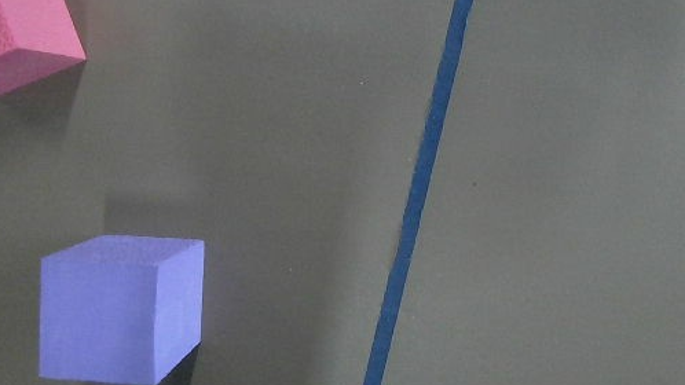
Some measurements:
If columns are counted from the image's right edge, is the red block at (11, 18)'s column number minus the purple block at (121, 307)'s negative or positive?
[1] negative [2] positive
Answer:
[2]
If this photo were cut into a left photo and a right photo, which one, right or left, would the purple block at (121, 307) mostly fit into?
[1] right [2] left
Answer:
[2]
